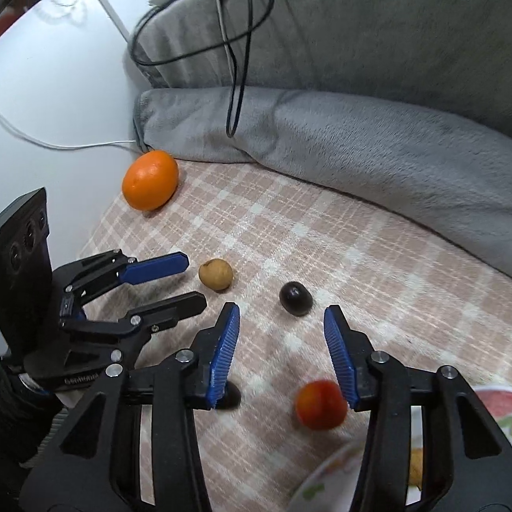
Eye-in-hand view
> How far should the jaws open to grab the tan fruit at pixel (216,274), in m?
About 0.03 m, judging by the image.
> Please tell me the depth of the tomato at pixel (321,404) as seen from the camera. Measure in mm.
I'd say 110 mm.
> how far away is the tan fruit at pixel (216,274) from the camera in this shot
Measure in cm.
Roughly 18 cm.
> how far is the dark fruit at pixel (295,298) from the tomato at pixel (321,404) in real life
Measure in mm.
Approximately 67 mm.
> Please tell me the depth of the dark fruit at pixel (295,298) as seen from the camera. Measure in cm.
Roughly 15 cm from the viewpoint.
